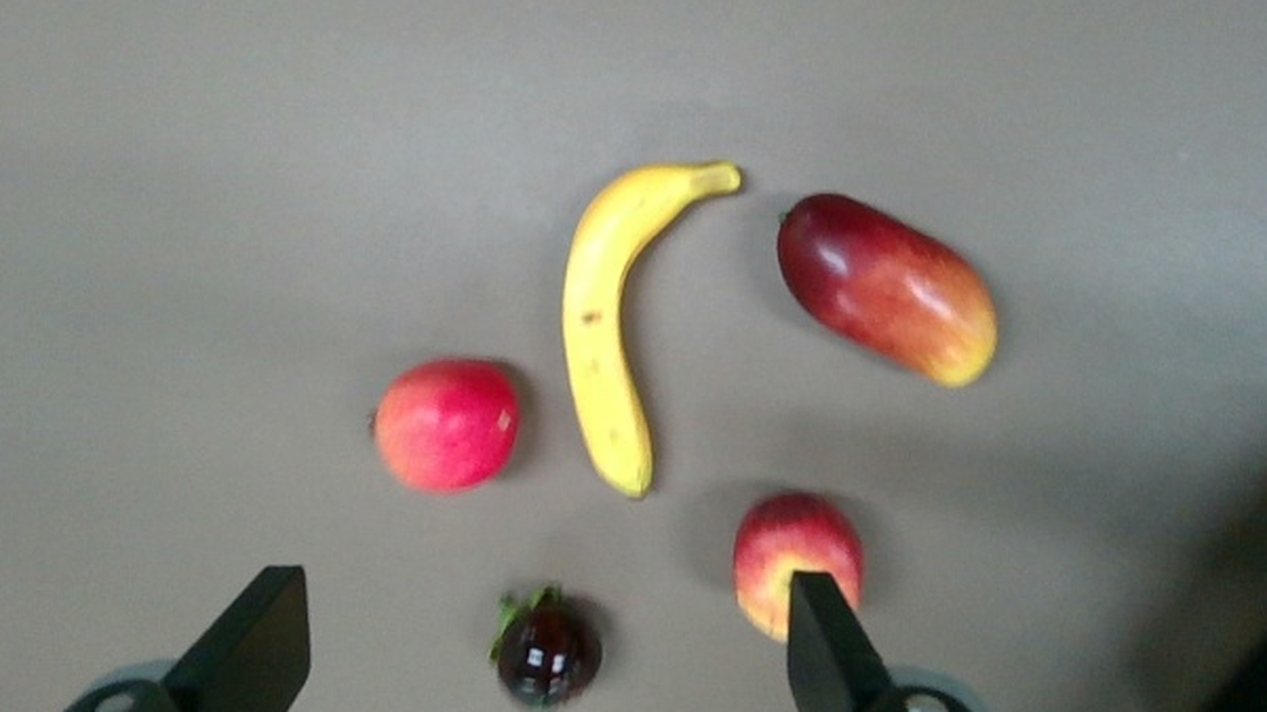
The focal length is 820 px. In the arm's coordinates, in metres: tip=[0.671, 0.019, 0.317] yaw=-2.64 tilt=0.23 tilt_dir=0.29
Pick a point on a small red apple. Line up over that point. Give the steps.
Small red apple: at (795, 531)
Where the gripper would land: (706, 388)
Error right in the image ≈ 0.050 m
Error up in the image ≈ -0.063 m
Image right, in the arm's axes = (cos(yaw), sin(yaw)) = (cos(-2.64), sin(-2.64)) = (-0.877, -0.481)
Image up, in the arm's axes = (-sin(yaw), cos(yaw)) = (0.481, -0.877)
Move = error right * image right + error up * image up = 0.050 * (-0.877, -0.481) + (-0.063) * (0.481, -0.877) = (-0.074, 0.031) m
New position = tip + move = (0.671, 0.019) + (-0.074, 0.031) = (0.597, 0.050) m
Distance to move = sqrt((-0.074)^2 + 0.031^2) = 0.080 m
Lined up already (within 0.02 m)? 0.080 >= 0.02, so no
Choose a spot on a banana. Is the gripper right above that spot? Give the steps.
Banana: at (622, 220)
Where the gripper would land: (706, 388)
Error right in the image ≈ -0.039 m
Error up in the image ≈ 0.095 m
Image right, in the arm's axes = (cos(yaw), sin(yaw)) = (cos(-2.64), sin(-2.64)) = (-0.877, -0.481)
Image up, in the arm's axes = (-sin(yaw), cos(yaw)) = (0.481, -0.877)
Move = error right * image right + error up * image up = -0.039 * (-0.877, -0.481) + 0.095 * (0.481, -0.877) = (0.080, -0.065) m
New position = tip + move = (0.671, 0.019) + (0.080, -0.065) = (0.751, -0.046) m
Distance to move = sqrt(0.080^2 + (-0.065)^2) = 0.103 m
Lined up (within 0.02 m)? 0.103 >= 0.02, so no
